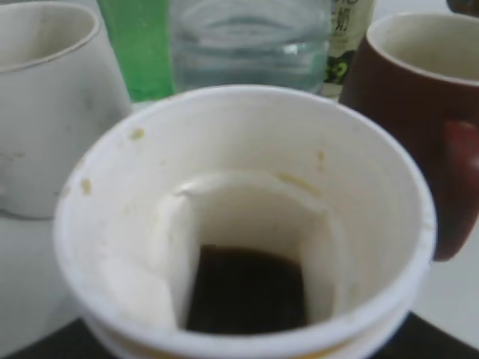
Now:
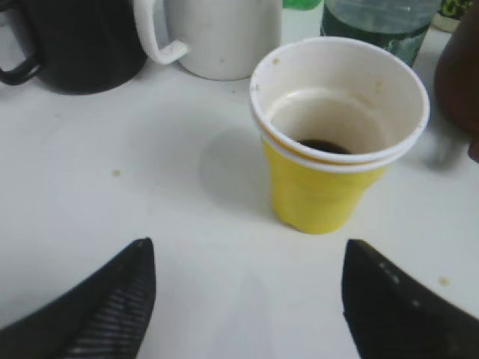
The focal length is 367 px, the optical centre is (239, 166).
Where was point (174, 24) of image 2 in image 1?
out of view
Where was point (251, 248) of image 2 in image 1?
out of view
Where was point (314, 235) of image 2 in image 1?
out of view
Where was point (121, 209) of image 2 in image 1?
out of view
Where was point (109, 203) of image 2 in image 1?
out of view
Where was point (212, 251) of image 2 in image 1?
out of view
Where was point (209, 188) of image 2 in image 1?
out of view
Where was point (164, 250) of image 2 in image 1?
out of view
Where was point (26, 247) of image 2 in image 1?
out of view
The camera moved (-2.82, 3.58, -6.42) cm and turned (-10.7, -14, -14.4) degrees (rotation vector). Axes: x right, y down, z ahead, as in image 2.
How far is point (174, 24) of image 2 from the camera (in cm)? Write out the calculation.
Same point in image 1: out of view, so can't triangulate
Estimated depth ≈ 25.7 cm
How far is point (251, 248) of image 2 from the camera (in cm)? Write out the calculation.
Same point in image 1: out of view, so can't triangulate
Estimated depth ≈ 20.1 cm
